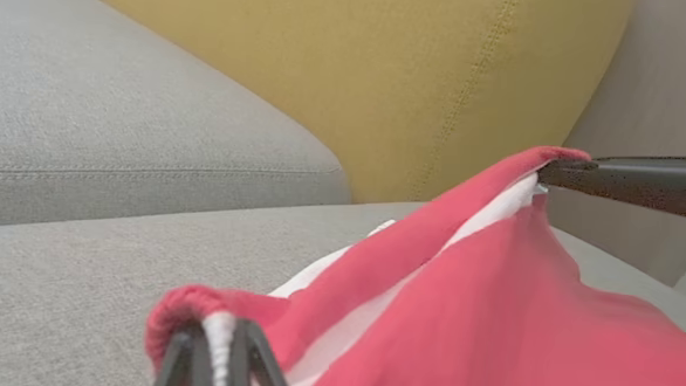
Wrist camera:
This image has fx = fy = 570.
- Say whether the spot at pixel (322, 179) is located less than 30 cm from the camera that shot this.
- nope
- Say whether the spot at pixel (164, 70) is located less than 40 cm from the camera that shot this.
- nope
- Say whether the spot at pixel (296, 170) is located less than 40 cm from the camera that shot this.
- nope
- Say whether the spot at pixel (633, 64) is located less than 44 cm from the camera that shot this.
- nope
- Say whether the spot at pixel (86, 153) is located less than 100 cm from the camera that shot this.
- yep
